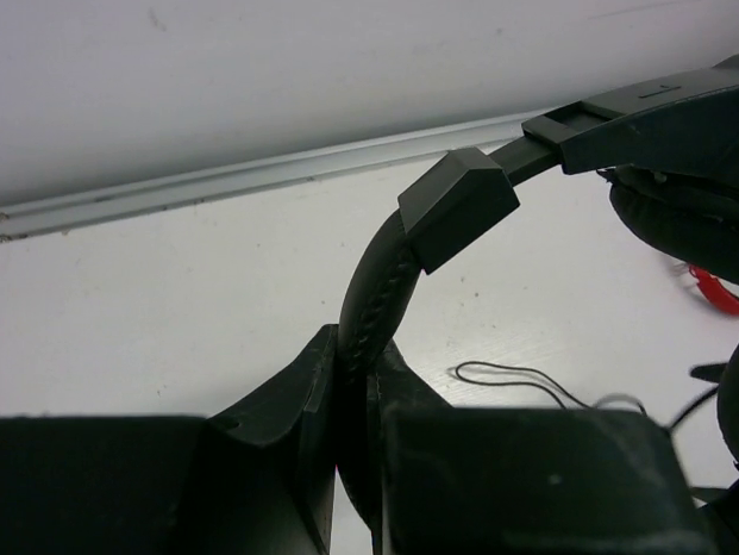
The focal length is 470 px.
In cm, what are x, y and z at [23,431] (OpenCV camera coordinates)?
(-2.6, 1.1, 3.4)

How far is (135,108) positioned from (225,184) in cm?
13.9

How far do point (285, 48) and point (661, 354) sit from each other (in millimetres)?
604

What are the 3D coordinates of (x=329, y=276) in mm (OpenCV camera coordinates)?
(-52, -2, 580)

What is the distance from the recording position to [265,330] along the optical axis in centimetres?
54.7

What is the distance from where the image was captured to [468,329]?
58.5cm

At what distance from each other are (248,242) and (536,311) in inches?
14.98

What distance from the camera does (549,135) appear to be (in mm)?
97

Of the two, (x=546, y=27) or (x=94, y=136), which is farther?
(x=546, y=27)

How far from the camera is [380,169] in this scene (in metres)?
0.644

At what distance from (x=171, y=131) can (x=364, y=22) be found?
26.1cm

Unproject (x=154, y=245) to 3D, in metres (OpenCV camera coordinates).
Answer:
(-0.262, -0.039, 0.560)

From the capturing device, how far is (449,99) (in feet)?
2.190

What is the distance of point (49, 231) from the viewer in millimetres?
552

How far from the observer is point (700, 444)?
1.893ft

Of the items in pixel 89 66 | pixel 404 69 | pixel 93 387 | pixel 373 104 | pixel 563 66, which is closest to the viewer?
pixel 89 66

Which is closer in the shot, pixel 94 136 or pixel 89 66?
pixel 89 66

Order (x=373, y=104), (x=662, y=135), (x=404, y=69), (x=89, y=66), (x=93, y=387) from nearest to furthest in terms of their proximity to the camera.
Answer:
(x=662, y=135)
(x=89, y=66)
(x=93, y=387)
(x=404, y=69)
(x=373, y=104)

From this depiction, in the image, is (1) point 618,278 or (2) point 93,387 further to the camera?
(1) point 618,278

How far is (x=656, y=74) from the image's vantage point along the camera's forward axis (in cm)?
76.8

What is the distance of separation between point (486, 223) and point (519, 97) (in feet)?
2.303

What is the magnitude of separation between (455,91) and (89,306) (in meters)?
0.546

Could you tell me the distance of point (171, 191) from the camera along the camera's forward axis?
0.604m
